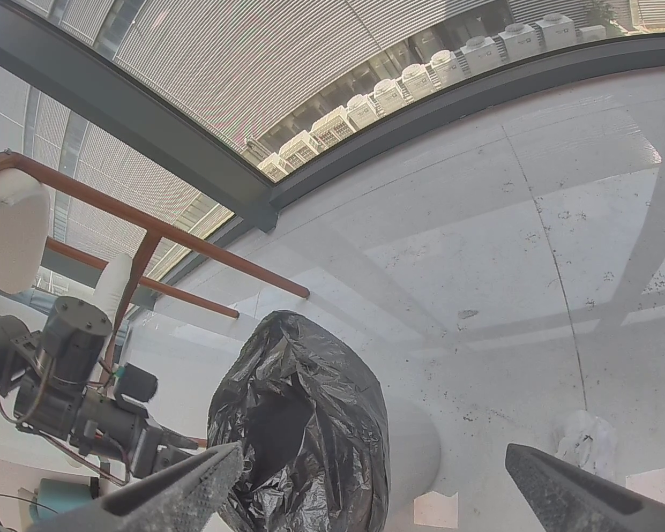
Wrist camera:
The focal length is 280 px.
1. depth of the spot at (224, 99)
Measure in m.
~0.792 meters
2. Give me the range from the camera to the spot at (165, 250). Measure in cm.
~151.7 centimeters
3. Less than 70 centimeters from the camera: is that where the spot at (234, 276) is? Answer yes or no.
no
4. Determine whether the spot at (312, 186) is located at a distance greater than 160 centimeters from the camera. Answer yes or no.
no
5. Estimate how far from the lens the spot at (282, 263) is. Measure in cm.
~88.2 centimeters
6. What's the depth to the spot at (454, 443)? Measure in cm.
~34.2 centimeters
